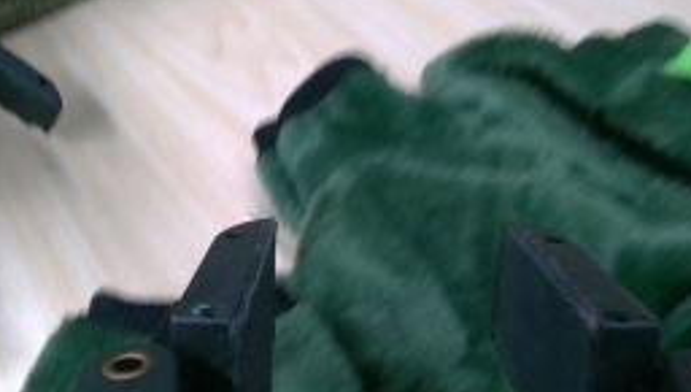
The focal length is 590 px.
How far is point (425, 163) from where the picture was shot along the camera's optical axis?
16.4cm

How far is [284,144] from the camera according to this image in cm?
19.3

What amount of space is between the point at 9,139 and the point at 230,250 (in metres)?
0.20

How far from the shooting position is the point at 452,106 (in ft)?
0.61

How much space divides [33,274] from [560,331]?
187 mm

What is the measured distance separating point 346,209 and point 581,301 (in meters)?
0.09

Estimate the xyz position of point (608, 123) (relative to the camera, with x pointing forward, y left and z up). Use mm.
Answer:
(183, -81, 22)

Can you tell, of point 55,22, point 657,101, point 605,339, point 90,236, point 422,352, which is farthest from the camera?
point 55,22

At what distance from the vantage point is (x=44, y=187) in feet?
0.74

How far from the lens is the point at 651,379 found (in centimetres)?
7.0

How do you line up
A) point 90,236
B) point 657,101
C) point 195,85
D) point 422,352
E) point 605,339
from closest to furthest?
point 605,339, point 422,352, point 657,101, point 90,236, point 195,85

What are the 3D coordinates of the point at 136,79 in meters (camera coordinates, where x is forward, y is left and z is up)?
(0.260, 0.093, 0.051)

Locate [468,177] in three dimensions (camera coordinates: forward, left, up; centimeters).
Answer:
(15.3, -3.2, 0.5)

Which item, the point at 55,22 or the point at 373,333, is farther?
the point at 55,22

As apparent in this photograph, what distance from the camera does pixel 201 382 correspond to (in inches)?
2.71

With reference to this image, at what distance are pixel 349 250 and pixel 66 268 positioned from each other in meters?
0.11

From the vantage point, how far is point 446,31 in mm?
262

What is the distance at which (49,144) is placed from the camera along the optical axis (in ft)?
0.79

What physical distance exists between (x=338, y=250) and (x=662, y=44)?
13.2cm

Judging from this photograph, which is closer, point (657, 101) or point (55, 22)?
point (657, 101)

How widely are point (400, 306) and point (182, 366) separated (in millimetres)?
83

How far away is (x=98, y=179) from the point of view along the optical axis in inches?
8.94

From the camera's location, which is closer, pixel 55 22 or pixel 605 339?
pixel 605 339
